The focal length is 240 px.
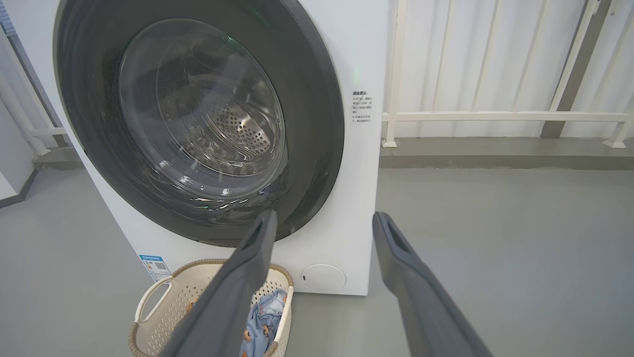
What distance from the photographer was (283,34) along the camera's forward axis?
0.291 m

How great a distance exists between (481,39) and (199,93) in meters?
1.174

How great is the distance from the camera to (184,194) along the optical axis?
0.471 meters

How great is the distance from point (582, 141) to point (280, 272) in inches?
63.25

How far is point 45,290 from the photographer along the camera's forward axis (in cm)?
65.9

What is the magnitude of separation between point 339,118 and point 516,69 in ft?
3.919

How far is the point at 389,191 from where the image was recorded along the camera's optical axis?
1.005 m

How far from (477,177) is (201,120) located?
3.566 feet

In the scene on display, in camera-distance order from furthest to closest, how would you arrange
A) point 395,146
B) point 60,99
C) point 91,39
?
point 395,146, point 60,99, point 91,39

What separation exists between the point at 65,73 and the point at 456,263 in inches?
35.89

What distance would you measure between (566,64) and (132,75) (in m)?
1.534

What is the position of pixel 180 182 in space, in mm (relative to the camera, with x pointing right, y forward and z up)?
(-263, 479, -9)

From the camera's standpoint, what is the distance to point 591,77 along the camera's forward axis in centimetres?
103.3

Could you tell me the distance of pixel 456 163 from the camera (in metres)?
1.141

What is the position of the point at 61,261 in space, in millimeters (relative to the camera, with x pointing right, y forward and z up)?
(-812, 752, -266)

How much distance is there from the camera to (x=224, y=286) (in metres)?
0.069

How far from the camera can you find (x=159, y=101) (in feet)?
1.416

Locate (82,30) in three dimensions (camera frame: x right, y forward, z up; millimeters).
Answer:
(-320, 322, 202)

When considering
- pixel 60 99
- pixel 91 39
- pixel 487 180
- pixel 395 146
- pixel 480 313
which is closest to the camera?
pixel 91 39

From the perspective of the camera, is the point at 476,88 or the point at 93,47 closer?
the point at 93,47

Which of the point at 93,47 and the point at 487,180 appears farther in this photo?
the point at 487,180

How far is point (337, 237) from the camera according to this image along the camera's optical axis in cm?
49.6

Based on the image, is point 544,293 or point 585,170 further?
point 585,170
